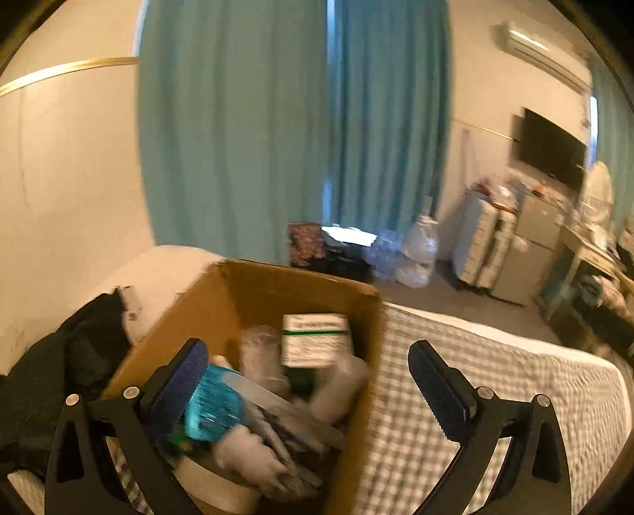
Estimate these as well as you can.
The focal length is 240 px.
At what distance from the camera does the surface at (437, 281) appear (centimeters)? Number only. 161
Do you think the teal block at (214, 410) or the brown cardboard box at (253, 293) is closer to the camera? teal block
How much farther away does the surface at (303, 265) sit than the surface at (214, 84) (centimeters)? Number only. 86
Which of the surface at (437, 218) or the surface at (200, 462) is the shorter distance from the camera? surface at (200, 462)
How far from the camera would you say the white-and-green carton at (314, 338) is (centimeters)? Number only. 28
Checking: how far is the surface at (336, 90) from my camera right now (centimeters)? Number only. 153
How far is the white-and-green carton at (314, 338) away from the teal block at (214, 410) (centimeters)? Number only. 15
